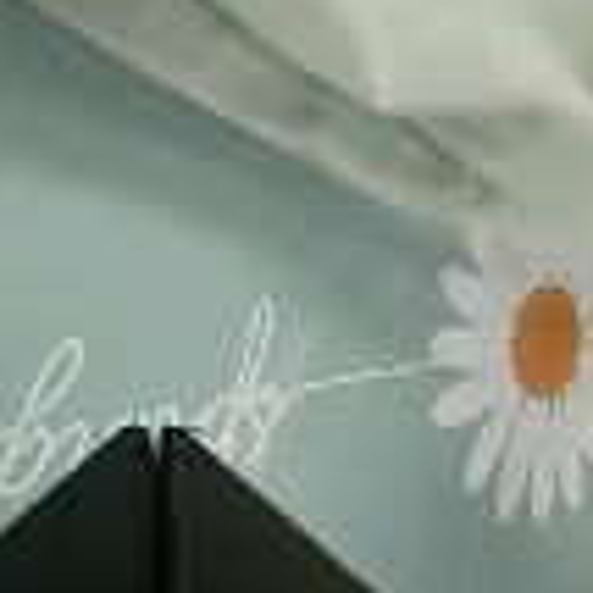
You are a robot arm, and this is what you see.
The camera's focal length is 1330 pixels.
* **pixel <96, 130> camera range:** 13 inches
* **distant one of pixel <451, 224>, pixel <58, 102>:** pixel <451, 224>
* **dist pixel <96, 130> to pixel <224, 407>:** 3 inches
* **pixel <224, 407> camera range:** 14 inches
* **sensor-to-pixel <451, 462> distance:** 17 inches
* **camera-to-pixel <401, 468> distance:** 16 inches
* **pixel <451, 224> to pixel <63, 385> dist:** 6 inches
